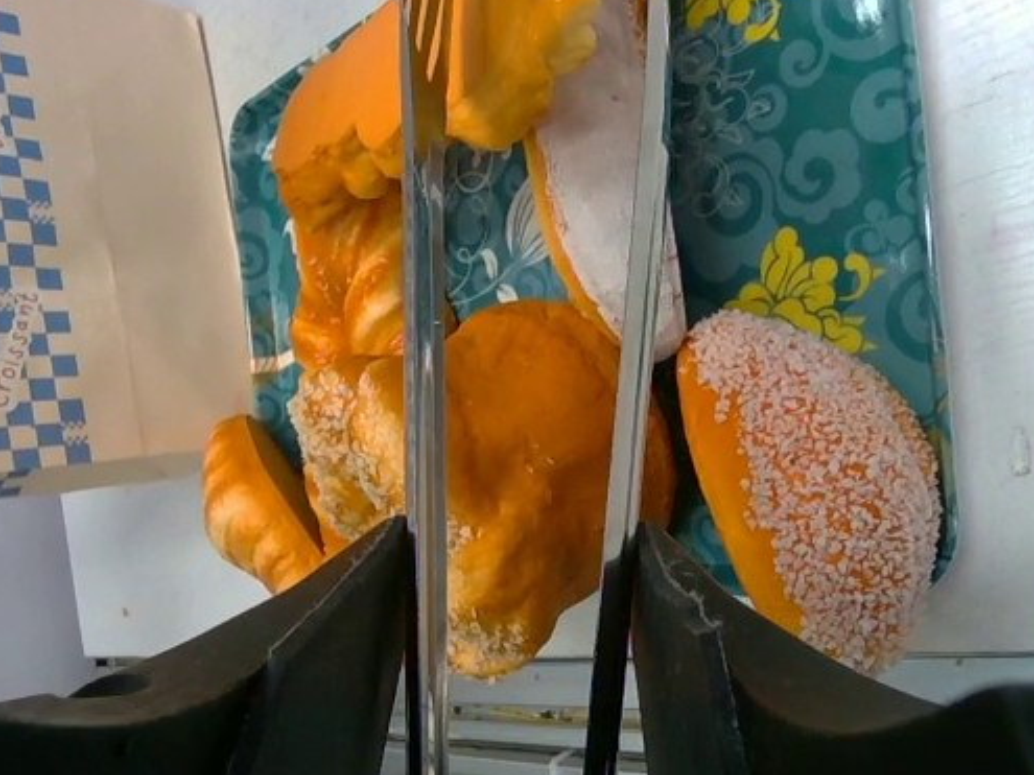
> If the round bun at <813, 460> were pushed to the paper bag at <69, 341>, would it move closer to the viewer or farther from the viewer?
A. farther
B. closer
A. farther
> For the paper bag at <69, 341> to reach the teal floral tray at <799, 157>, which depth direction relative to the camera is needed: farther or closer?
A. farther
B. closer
B. closer
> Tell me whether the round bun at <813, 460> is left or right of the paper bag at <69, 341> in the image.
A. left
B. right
B. right
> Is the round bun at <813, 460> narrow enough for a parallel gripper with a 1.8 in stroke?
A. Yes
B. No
B. No
